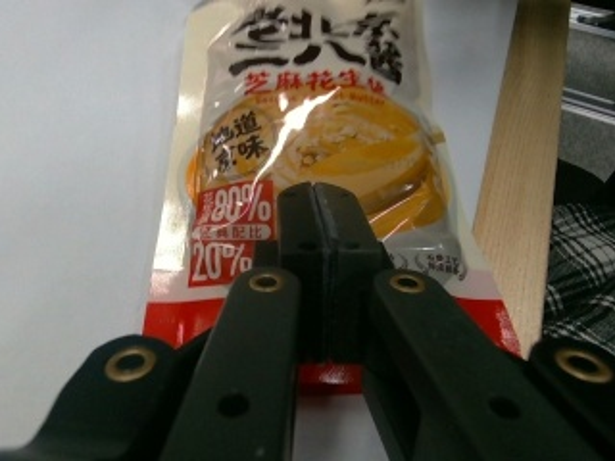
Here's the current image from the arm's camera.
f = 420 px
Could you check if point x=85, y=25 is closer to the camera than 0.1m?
no
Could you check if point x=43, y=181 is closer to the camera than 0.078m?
no
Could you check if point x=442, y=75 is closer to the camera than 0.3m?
yes
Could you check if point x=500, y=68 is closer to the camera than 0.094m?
no
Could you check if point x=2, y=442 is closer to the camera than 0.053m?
no
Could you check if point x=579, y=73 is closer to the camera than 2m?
yes
